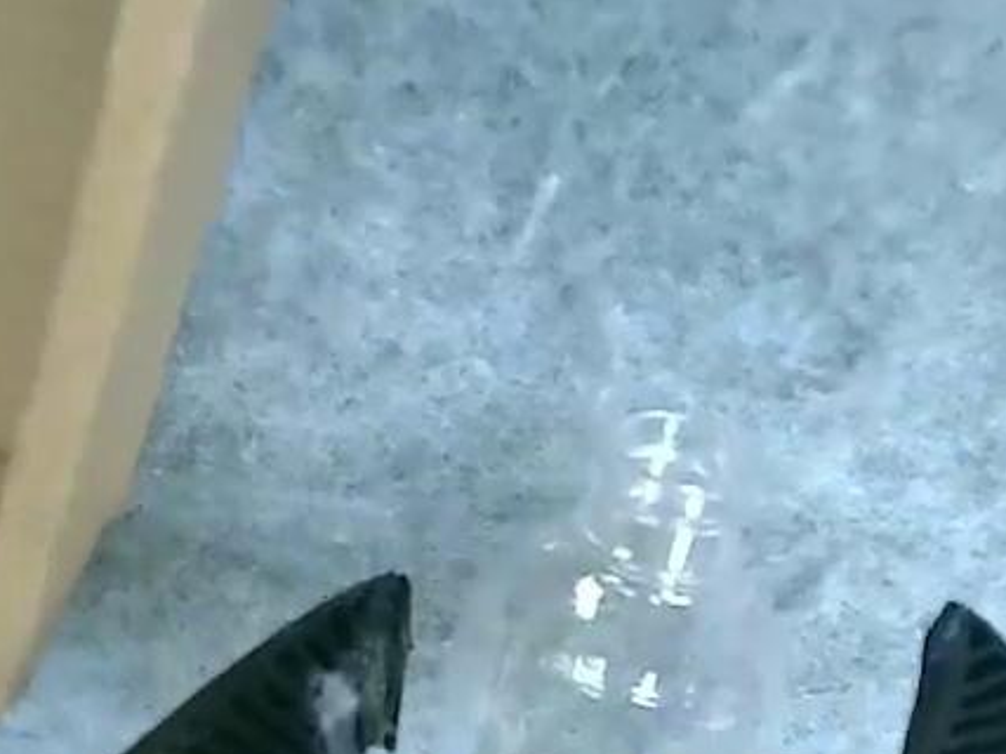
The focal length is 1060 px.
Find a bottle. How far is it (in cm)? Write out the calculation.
Location: (611, 703)
Edge pixels: (451, 672), (764, 742)
Size in the image = sqrt((764 - 451)**2 + (742 - 672)**2) = 321 px
True size ~ 4.9 cm
Distance = focal length * true size / size in the image = 1060 * 4.9 / 321 = 16.2 cm
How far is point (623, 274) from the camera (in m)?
0.13
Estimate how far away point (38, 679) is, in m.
0.17
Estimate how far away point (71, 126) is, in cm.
12.1
